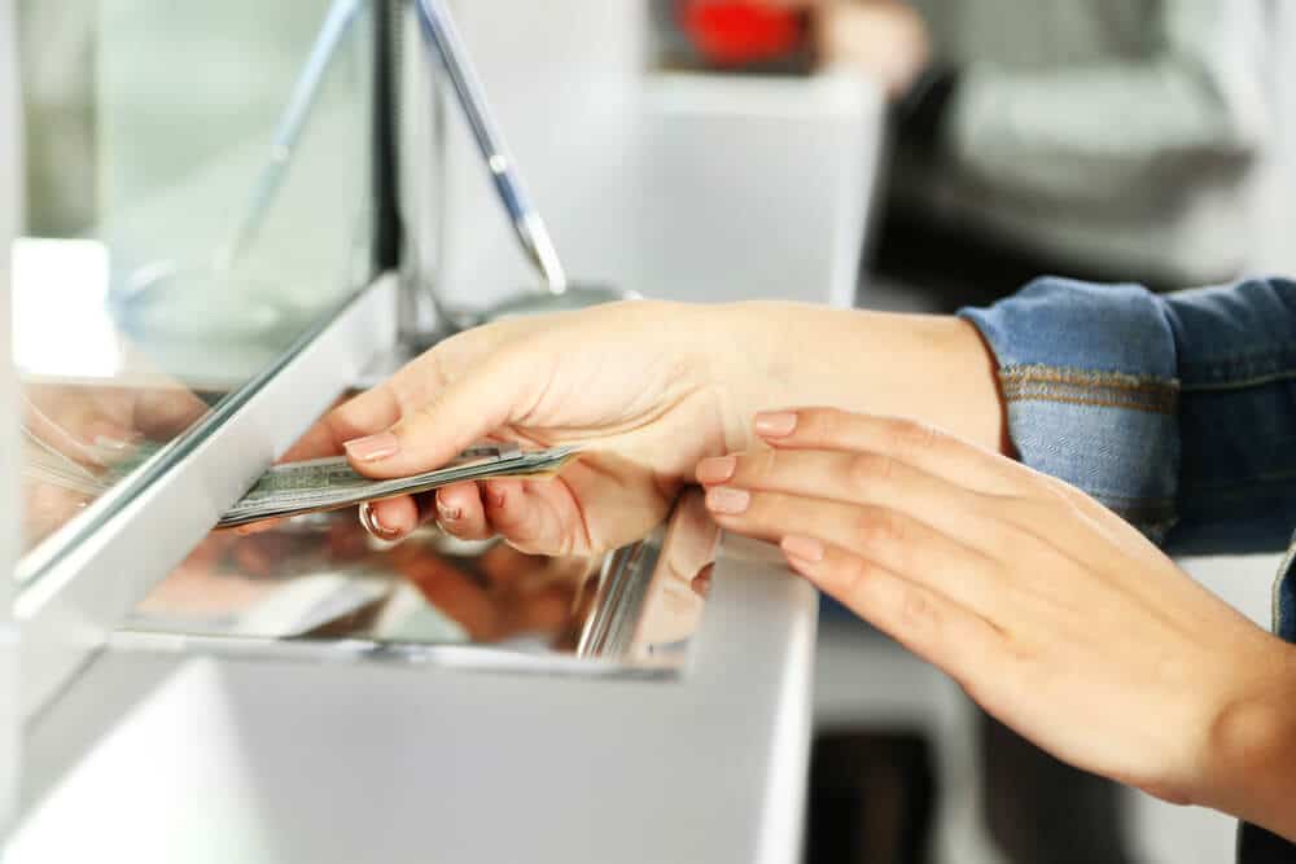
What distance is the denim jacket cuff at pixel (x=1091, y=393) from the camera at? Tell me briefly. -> Looks like 71.3cm.
